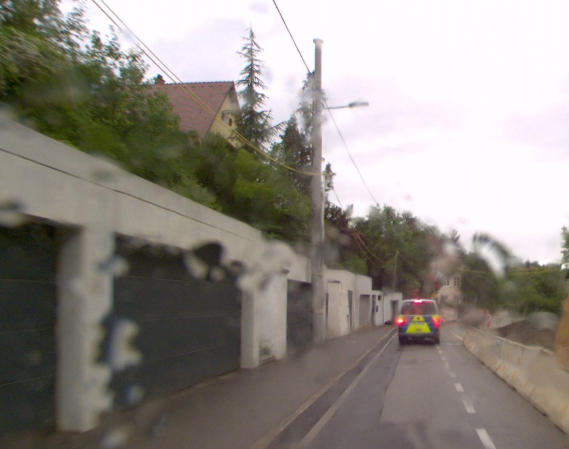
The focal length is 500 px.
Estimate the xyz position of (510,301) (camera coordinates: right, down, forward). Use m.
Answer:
(32.81, 10.68, 67.23)

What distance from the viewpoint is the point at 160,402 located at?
7.64m

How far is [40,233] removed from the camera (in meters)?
6.04

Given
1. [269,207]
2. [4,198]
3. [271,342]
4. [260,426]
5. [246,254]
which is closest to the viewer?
[4,198]

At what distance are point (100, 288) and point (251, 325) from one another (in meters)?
5.56

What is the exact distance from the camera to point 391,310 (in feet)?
131

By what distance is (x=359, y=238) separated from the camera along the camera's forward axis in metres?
39.6

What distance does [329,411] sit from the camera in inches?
277

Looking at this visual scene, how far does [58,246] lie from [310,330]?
13.8 metres

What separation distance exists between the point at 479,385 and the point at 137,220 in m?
6.40

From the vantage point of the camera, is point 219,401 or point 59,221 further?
point 219,401

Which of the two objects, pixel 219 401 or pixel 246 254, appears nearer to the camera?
pixel 219 401

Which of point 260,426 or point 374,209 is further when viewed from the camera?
point 374,209

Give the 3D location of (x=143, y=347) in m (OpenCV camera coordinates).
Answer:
(-1.95, 1.81, 7.86)

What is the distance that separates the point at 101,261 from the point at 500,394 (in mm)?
6225

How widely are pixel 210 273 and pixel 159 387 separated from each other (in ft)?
8.68

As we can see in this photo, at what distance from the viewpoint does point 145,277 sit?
26.1 feet

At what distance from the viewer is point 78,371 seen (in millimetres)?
6135

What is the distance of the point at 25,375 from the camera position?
18.9ft

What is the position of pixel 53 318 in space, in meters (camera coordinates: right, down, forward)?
(-2.42, 1.08, 6.22)

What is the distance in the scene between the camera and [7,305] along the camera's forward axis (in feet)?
18.4

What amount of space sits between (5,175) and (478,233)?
72.9m

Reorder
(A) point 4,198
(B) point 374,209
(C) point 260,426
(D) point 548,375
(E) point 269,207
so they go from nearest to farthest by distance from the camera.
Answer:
1. (A) point 4,198
2. (C) point 260,426
3. (D) point 548,375
4. (E) point 269,207
5. (B) point 374,209
